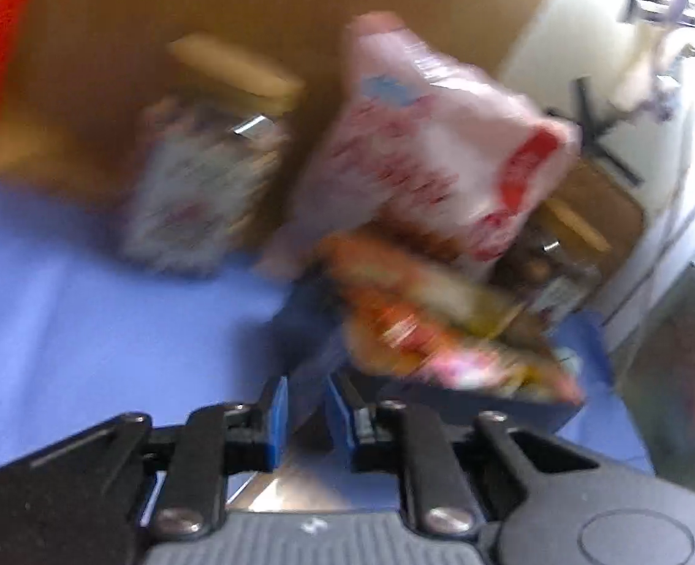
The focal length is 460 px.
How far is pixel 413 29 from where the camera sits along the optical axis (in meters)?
0.33

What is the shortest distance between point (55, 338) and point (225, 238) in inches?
5.45

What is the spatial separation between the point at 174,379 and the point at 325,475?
0.330 ft

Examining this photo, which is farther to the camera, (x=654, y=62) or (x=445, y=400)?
(x=654, y=62)

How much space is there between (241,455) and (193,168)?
0.21 meters

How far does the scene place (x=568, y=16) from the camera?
13.84 inches

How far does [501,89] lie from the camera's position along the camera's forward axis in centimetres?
38.8

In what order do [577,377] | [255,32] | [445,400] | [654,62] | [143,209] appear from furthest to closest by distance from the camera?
[577,377]
[654,62]
[255,32]
[143,209]
[445,400]

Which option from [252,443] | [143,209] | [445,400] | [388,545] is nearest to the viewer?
[388,545]

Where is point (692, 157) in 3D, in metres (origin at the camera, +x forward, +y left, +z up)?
(0.522, -0.522, 0.183)

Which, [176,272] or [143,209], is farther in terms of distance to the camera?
[176,272]

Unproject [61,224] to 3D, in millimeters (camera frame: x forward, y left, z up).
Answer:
(276, 201, 41)

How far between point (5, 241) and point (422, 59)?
1.056ft

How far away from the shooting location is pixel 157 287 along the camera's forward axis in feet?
0.96

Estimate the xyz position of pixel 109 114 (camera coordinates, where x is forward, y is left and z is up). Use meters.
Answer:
(0.305, 0.184, 0.132)

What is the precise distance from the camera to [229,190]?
283mm

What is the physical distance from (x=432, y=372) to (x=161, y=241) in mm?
192

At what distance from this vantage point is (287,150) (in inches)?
14.27

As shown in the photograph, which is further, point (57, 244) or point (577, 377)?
point (577, 377)

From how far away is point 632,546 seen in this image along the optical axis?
0.153 ft

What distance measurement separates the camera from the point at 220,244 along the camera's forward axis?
0.31 metres

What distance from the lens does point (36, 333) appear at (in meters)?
0.20

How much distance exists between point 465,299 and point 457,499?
31.0cm
